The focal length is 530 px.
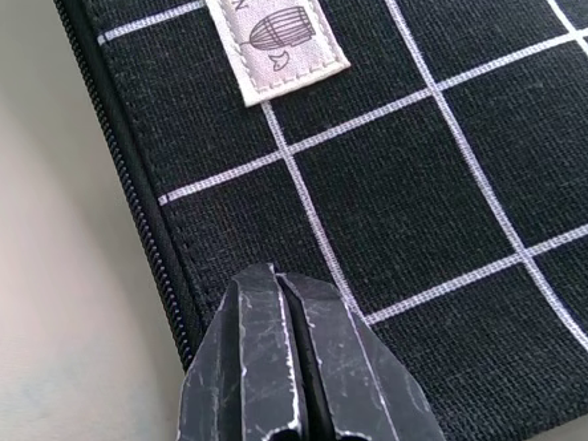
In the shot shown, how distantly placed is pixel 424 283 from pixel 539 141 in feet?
0.14

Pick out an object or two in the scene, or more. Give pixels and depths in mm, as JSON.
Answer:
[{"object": "small white label", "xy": [275, 27], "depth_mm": 123}, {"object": "zipper", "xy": [133, 197], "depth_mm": 113}]

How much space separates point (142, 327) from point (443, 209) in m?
0.07

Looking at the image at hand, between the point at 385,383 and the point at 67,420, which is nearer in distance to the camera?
the point at 385,383

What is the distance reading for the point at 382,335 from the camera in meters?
0.11

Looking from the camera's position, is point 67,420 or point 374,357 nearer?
point 374,357

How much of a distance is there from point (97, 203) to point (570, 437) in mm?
117

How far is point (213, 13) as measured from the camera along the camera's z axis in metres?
0.12

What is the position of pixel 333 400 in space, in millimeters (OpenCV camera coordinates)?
(5, 21, 62)

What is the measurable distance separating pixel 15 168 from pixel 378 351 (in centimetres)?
11.3

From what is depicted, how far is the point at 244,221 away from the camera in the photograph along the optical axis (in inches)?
4.36

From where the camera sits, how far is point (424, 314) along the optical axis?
108mm

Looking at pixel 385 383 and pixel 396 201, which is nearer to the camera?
pixel 385 383

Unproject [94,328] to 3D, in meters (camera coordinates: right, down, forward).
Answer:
(-0.046, 0.025, 0.118)

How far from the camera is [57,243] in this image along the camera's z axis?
4.96 inches

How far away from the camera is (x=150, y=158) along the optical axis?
0.373 ft

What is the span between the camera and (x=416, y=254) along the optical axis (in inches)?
4.40

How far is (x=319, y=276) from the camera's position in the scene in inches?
4.29
